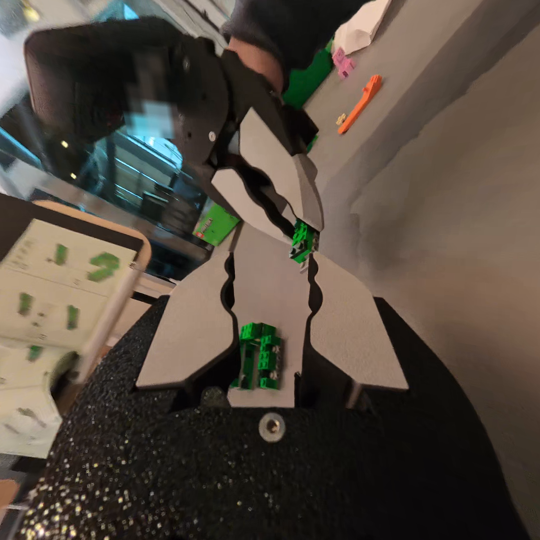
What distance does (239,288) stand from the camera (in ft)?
1.295

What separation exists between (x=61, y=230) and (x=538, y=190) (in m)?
0.602

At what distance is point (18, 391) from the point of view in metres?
0.291

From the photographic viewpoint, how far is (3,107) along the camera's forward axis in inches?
81.35

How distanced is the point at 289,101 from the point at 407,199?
0.496 m

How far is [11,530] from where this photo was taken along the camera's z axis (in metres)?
1.155

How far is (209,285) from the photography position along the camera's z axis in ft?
0.324

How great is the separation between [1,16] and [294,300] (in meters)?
3.771

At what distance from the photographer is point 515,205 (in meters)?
0.123

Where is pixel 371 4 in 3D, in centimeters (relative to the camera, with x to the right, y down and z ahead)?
(15.4, -40.4, 34.4)

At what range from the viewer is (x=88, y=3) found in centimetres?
256.3

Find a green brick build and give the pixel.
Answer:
(260,355)

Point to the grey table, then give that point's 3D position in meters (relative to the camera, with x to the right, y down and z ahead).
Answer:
[438,204], at (0.118, -0.046, 0.159)

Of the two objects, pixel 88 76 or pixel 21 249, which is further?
pixel 21 249

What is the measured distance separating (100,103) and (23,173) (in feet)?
13.933

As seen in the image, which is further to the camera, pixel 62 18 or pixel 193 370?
pixel 62 18

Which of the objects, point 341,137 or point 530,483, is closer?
point 530,483

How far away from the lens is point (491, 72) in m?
0.168

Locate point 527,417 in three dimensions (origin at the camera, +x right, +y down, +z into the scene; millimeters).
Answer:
(103, 59, 90)
